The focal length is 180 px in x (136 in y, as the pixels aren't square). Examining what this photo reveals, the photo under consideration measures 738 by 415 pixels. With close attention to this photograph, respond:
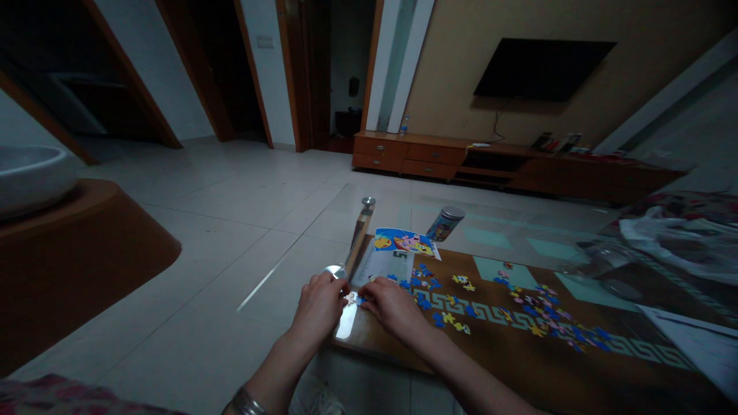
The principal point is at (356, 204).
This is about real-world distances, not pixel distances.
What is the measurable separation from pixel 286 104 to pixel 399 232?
2.220 m

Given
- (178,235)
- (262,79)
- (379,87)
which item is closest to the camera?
(178,235)

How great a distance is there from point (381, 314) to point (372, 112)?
1949 mm

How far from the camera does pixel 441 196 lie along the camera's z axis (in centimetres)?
145.4

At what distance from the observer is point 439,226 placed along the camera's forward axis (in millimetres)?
446

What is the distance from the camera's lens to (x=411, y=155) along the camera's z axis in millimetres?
1589

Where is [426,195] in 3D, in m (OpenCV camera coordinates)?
(0.563, -0.097, 1.459)

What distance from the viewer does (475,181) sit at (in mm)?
1707

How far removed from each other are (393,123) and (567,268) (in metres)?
1.789

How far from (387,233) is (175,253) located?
0.992 metres

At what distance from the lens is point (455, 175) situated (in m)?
1.658

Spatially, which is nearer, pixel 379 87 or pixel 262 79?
pixel 379 87

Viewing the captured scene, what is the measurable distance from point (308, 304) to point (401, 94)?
198.0cm

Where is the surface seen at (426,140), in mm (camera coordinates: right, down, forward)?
(648, -793, 1677)

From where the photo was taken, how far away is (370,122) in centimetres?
175.2

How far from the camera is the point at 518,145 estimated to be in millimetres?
1647

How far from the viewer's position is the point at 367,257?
2.542ft

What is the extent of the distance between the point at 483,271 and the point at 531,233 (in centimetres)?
29.8

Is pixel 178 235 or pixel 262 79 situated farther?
pixel 262 79

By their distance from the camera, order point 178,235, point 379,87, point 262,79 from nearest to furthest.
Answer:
point 178,235
point 379,87
point 262,79

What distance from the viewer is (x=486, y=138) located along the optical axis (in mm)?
1642

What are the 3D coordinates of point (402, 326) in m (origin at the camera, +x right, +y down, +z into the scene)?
(0.057, 0.204, 0.228)
